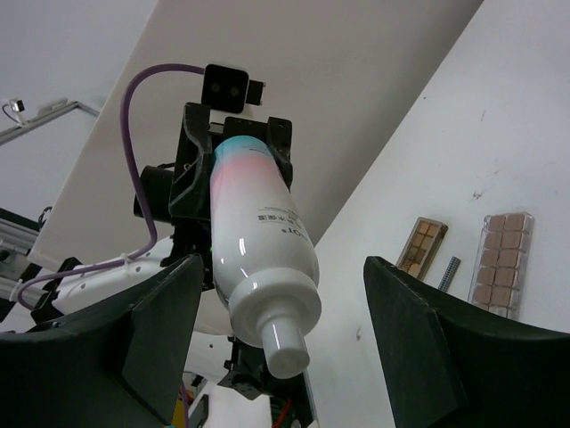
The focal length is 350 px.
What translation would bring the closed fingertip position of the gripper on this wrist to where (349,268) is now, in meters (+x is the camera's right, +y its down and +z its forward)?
(0.124, 0.083, 0.496)

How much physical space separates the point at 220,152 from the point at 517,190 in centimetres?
36.8

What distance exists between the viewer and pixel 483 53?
56.3 centimetres

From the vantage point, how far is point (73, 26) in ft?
4.58

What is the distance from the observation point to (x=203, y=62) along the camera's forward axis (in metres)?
0.67

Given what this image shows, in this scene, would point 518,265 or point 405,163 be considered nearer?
point 518,265

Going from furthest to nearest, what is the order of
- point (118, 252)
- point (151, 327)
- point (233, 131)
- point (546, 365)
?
point (118, 252), point (233, 131), point (151, 327), point (546, 365)

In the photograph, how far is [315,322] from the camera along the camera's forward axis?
0.414ft

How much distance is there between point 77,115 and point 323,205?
132.1cm

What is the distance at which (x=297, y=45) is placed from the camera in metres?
0.68

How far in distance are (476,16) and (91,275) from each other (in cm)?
75.8

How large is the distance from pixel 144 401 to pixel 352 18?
2.414 ft

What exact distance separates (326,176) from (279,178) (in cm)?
64.0

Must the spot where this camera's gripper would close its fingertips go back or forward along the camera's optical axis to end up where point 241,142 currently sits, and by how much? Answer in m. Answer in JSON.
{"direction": "forward", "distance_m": 0.071}

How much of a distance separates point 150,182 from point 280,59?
45.0 cm

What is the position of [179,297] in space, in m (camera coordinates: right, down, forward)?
(-0.035, 0.029, 0.118)

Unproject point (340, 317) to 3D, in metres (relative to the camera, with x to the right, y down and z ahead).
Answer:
(0.102, 0.183, 0.609)

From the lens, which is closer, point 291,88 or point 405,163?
point 405,163

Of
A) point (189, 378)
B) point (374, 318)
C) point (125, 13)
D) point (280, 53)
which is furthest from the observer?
point (125, 13)

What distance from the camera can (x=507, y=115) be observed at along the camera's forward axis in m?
0.47

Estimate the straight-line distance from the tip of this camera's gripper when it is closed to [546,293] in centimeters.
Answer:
32.1

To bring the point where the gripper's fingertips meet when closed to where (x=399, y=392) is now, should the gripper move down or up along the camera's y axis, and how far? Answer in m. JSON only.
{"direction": "down", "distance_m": 0.032}

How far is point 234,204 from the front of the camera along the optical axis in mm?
157

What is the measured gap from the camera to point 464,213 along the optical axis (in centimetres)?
46.3

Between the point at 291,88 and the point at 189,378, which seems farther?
the point at 189,378

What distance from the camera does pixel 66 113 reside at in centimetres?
155.6

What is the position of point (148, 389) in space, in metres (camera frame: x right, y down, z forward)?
(-0.035, 0.047, 0.092)
